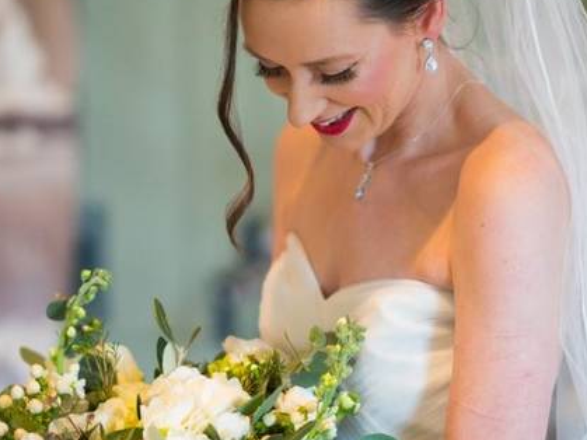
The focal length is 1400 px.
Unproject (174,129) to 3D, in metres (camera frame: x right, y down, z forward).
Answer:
(-0.28, -0.21, 3.31)

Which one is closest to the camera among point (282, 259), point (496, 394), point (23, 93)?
point (496, 394)

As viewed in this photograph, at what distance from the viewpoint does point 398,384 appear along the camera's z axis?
5.34 ft

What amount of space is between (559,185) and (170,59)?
1.89 meters

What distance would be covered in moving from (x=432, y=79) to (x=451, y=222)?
0.19 m

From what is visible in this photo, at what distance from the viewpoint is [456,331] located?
1.49 meters

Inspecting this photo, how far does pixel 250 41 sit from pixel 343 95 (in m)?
0.12

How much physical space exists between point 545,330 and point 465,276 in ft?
0.33

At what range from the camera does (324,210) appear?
1.84 metres

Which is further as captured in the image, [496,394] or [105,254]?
[105,254]

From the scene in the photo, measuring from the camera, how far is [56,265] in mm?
2995

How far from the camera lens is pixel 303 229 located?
1.87 m

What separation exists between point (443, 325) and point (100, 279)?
421 mm

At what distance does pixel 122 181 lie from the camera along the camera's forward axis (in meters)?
3.30

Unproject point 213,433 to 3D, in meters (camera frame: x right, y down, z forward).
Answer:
(-0.08, 0.20, 1.32)

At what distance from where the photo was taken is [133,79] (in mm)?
3296

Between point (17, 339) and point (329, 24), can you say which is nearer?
point (329, 24)

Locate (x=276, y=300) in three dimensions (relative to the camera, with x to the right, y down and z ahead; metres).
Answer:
(-0.02, 0.11, 1.82)

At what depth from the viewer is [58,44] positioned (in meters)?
2.98

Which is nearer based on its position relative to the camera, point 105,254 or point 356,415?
point 356,415

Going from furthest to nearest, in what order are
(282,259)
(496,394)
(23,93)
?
(23,93) → (282,259) → (496,394)

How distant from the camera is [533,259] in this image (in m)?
1.47

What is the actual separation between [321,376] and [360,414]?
237 millimetres
